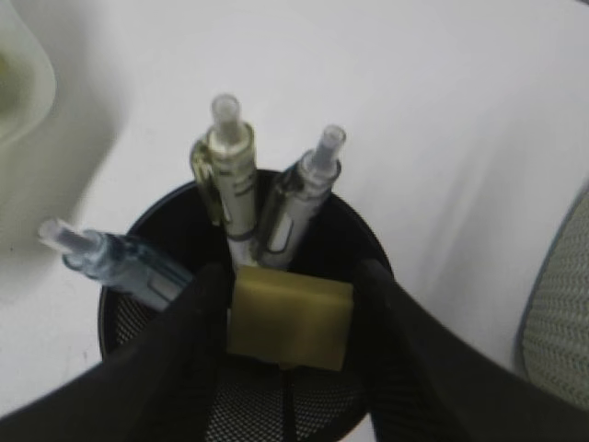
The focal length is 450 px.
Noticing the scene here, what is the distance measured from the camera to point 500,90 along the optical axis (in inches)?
8.54

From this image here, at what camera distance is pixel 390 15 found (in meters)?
0.22

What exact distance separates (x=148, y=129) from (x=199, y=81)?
33mm

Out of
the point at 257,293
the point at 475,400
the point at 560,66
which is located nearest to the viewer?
the point at 475,400

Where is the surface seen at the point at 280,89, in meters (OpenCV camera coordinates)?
(-0.008, -0.054, 0.215)

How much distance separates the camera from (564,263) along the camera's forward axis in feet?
0.67

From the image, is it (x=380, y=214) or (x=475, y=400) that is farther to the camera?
(x=380, y=214)

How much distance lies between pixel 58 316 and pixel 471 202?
7.57 inches

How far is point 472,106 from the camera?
8.49 inches

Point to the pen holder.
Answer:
[148, 318]

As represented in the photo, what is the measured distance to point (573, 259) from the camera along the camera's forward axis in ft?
0.66

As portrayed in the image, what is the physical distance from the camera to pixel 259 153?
0.21 m

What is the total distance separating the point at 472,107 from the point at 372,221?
0.07m

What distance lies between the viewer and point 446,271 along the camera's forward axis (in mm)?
209

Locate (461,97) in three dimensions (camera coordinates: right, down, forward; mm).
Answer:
(79, -51, 216)

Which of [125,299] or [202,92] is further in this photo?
[202,92]

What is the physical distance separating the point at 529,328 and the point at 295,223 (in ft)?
0.52

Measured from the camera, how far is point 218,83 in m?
0.21
